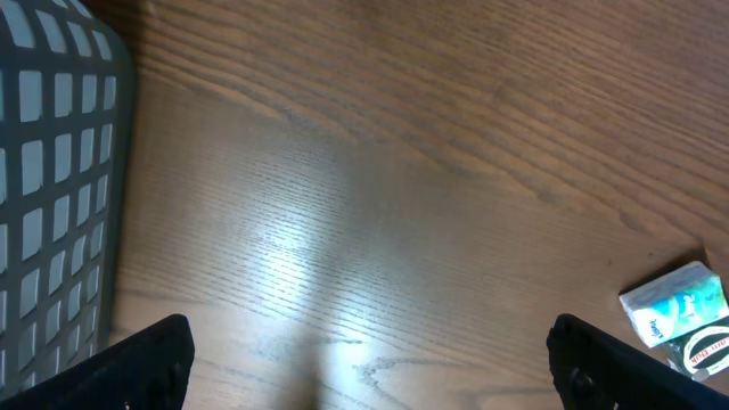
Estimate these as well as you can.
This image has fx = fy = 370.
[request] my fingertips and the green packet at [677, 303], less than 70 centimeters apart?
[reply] yes
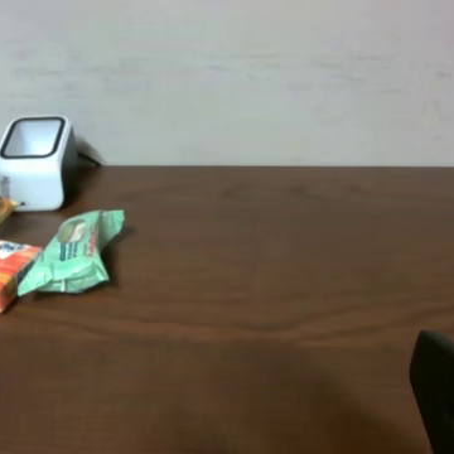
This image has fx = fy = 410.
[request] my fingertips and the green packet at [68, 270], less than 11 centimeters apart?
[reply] no
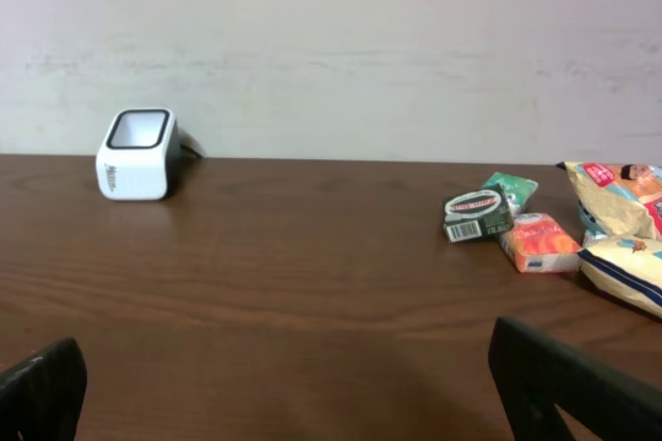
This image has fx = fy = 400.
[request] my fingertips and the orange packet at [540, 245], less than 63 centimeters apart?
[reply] yes
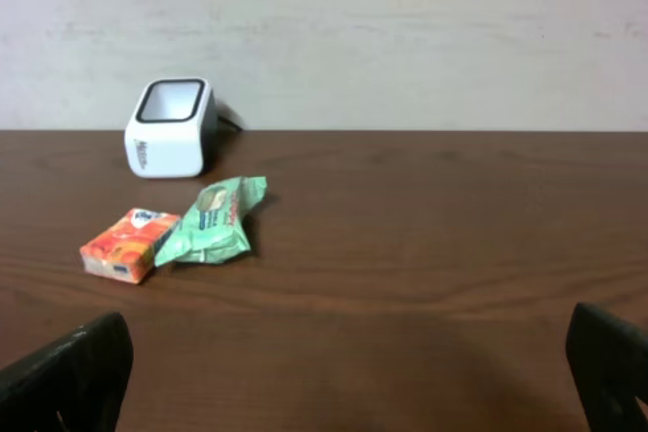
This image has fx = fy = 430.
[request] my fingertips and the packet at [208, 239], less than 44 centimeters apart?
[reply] yes
